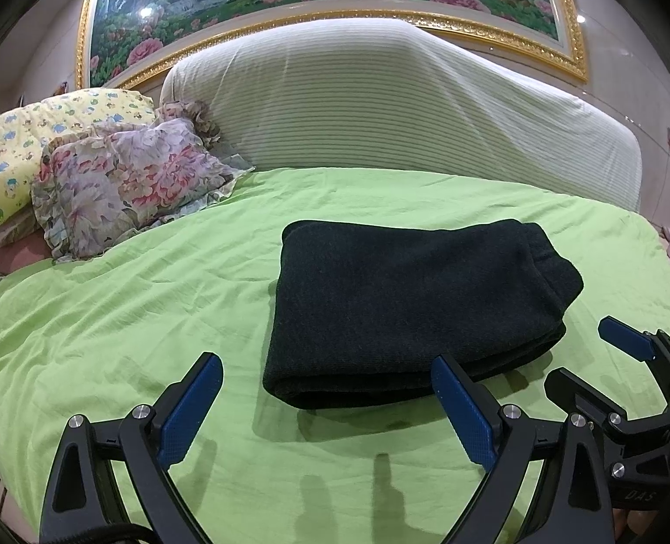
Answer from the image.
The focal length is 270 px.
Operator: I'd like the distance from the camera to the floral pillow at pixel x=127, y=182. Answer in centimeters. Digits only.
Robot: 41.2
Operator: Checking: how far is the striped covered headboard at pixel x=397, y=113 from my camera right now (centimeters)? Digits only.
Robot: 49.1
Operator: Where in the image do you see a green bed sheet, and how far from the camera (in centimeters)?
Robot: x=127, y=300, 27.3 centimeters
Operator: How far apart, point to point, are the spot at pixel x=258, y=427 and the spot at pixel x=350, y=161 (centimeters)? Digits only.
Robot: 54.7
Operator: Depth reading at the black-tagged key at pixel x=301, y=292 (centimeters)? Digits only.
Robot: No black-tagged key in this image
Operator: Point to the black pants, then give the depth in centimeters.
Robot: x=410, y=305, 17.6 centimeters
